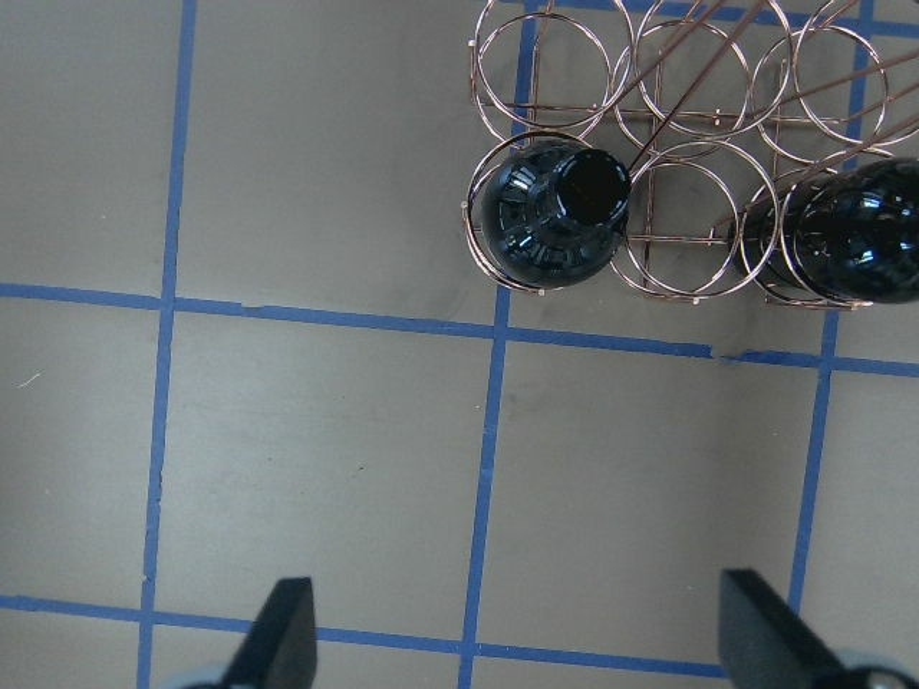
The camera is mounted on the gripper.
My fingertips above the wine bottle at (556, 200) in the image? No.
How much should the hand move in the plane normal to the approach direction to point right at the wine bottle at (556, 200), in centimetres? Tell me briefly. Shift 2.0 cm to the right and 10.2 cm up.
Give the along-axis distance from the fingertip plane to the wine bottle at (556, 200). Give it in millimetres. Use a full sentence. For the fingertips to be even with the wine bottle at (556, 200), the arm must advance 77 mm.
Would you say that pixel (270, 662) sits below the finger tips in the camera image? Yes.
